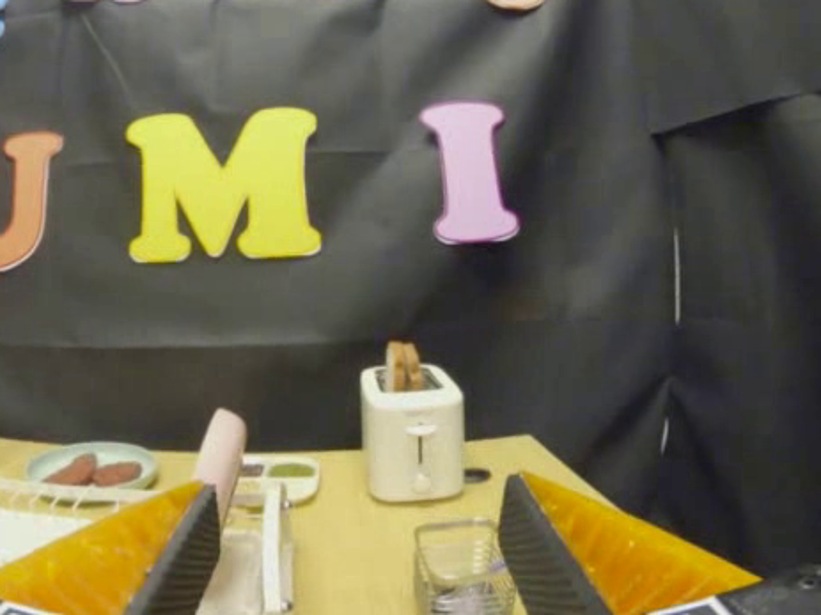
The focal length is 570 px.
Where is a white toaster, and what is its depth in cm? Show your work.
Location: (412, 420)
Edges: (362, 434), (463, 431)
Apparent size = sqrt((463 - 362)^2 + (434 - 431)^2) = 101 px
Actual size: about 12.4 cm
Depth = focal length * actual size / apparent size = 570 * 12.4 / 101 = 70.0 cm
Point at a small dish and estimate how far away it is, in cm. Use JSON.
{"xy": [112, 451], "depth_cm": 79.6}
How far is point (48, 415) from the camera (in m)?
0.90
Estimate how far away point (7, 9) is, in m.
0.92
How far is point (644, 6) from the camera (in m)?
1.02
